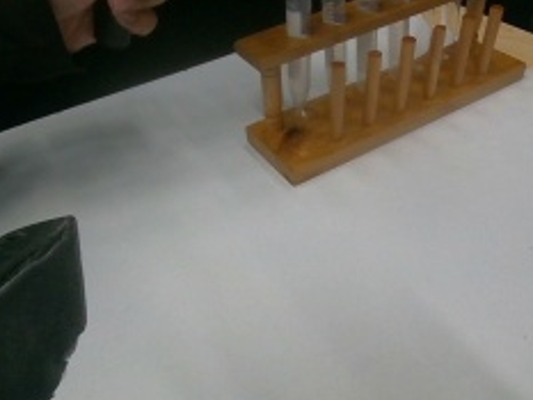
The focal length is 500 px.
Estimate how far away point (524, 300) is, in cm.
26.8
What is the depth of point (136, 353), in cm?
26.3
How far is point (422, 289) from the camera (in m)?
0.279
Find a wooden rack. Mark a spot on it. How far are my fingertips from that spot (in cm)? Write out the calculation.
Where the fingertips would meet: at (312, 236), depth: about 11.2 cm
Wooden rack: at (369, 110), depth: about 36.0 cm
Ahead = object depth - fingertip depth = 36.0 - 11.2 = 24.8 cm
Right of the fingertips: about 6.0 cm
Down from the fingertips: about -7.6 cm
Total distance = sqrt(ahead^2 + right^2 + down^2) = sqrt(24.8^2 + 6.0^2 + (-7.6)^2) = 26.6 cm
